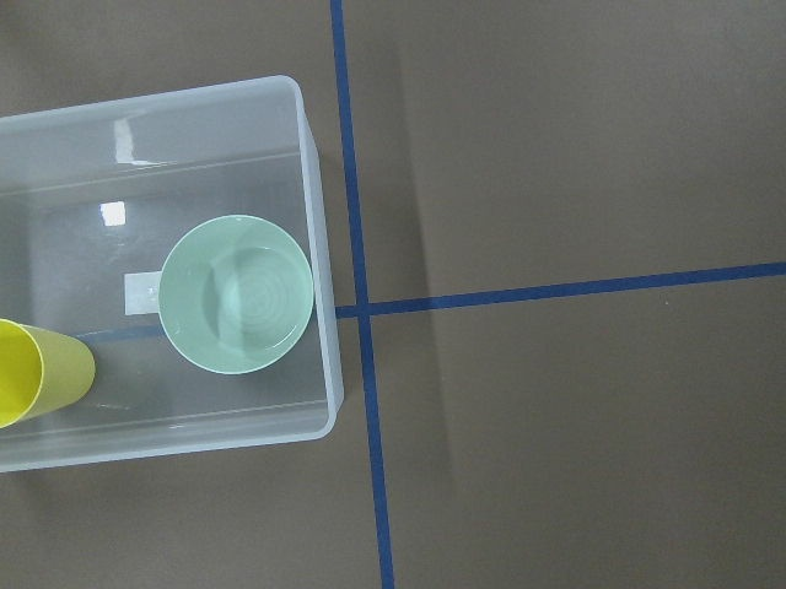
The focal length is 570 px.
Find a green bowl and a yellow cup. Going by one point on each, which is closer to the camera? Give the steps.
Green bowl: at (236, 291), depth ≈ 47.8 cm
Yellow cup: at (47, 367), depth ≈ 40.4 cm
Depths: 40.4 < 47.8
Closer to the camera: yellow cup
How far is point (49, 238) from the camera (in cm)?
49.1
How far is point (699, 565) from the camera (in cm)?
43.4
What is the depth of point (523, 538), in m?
0.443
